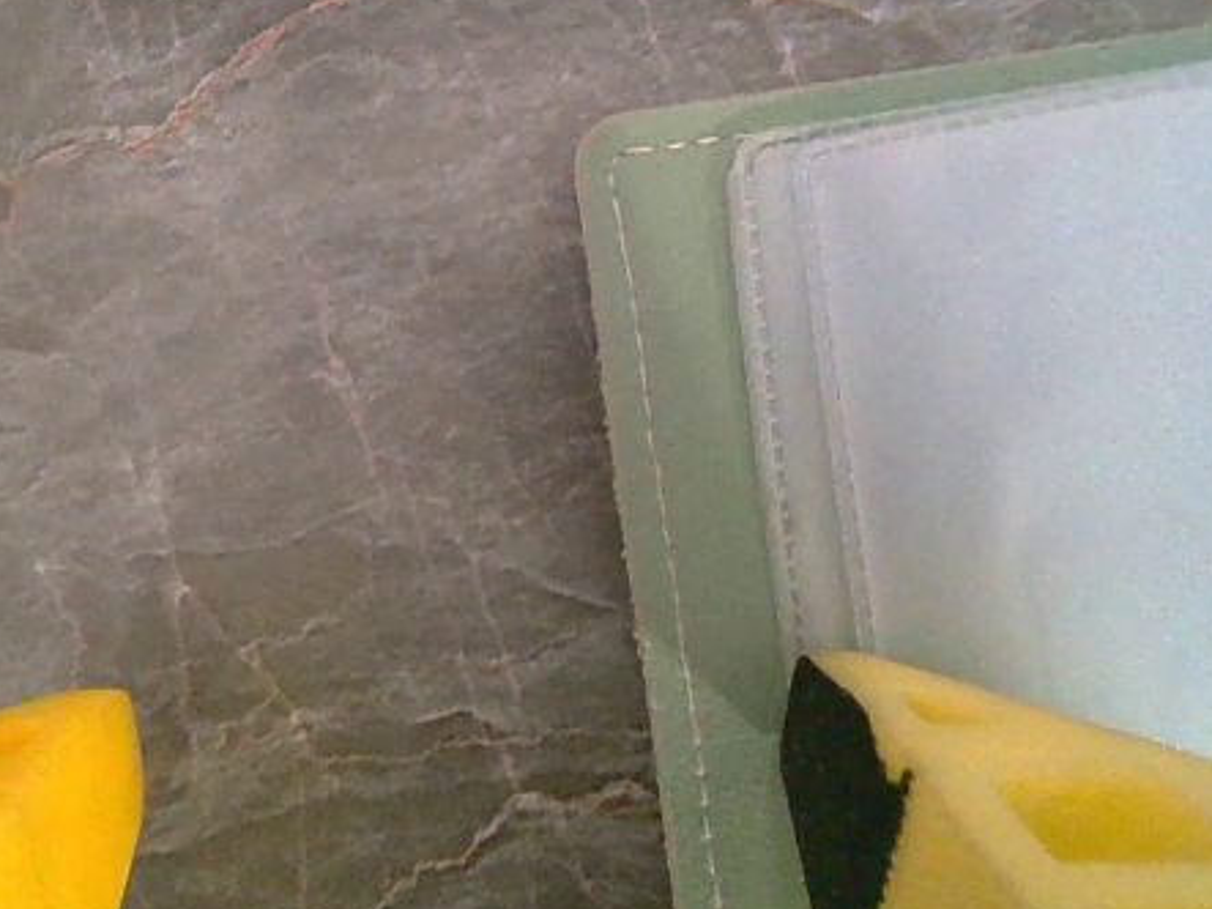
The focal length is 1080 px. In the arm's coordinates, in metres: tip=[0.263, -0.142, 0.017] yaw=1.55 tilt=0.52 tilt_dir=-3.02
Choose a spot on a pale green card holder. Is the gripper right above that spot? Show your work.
Pale green card holder: pixel (663, 173)
Spot straight below the gripper: (468, 684)
Offset right in the picture ≈ 0.020 m
Offset up in the picture ≈ 0.048 m
Picture right, in the arm's axes = (cos(yaw), sin(yaw)) = (cos(1.55), sin(1.55)) = (0.021, 1.000)
Picture up, in the arm's axes = (-sin(yaw), cos(yaw)) = (-1.000, 0.021)
Move = offset right * picture right + offset up * picture up = 0.020 * (0.021, 1.000) + 0.048 * (-1.000, 0.021) = (-0.048, 0.021) m
Goal = tip + move = (0.263, -0.142) + (-0.048, 0.021) = (0.215, -0.121) m
Length of the move = sqrt((-0.048)^2 + 0.021^2) = 0.052 m
Lined up (within 0.02 m)? 0.052 >= 0.02, so no
